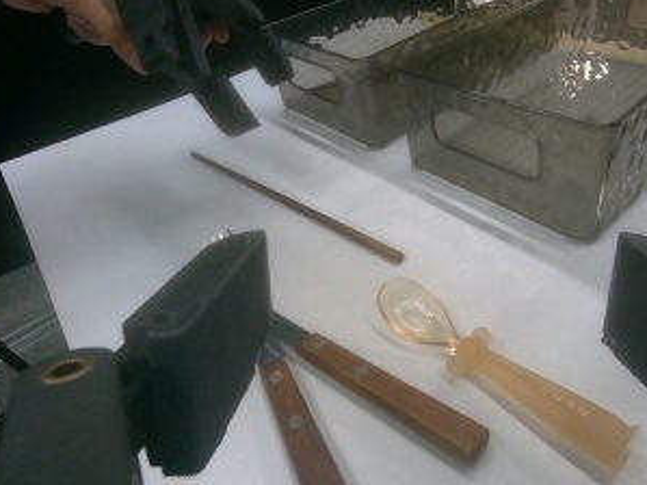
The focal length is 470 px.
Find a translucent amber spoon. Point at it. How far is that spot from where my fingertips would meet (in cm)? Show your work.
Where the fingertips would meet: pixel (432, 252), depth: about 11.2 cm
Translucent amber spoon: pixel (578, 427), depth: about 17.9 cm
Ahead = object depth - fingertip depth = 17.9 - 11.2 = 6.7 cm
Right of the fingertips: about 6.1 cm
Down from the fingertips: about 7.1 cm
Distance = sqrt(ahead^2 + right^2 + down^2) = sqrt(6.7^2 + 6.1^2 + 7.1^2) = 11.5 cm
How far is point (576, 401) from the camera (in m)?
0.19
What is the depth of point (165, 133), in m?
0.47
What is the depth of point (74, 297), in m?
0.29
